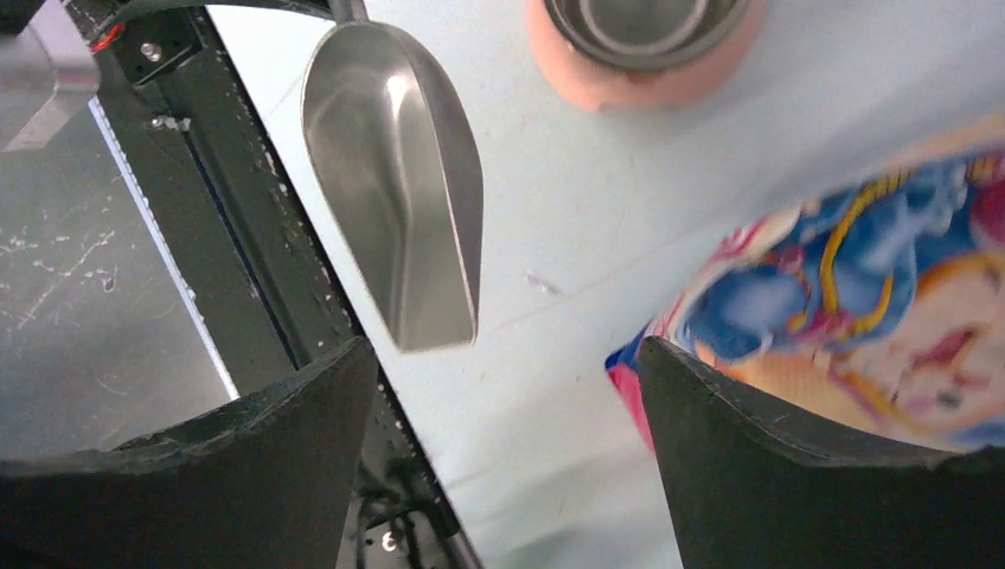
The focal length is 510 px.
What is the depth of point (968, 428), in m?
0.134
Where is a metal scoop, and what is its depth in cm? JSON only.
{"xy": [392, 151], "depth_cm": 25.1}
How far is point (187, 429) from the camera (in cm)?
8.4
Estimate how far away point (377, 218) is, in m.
0.249
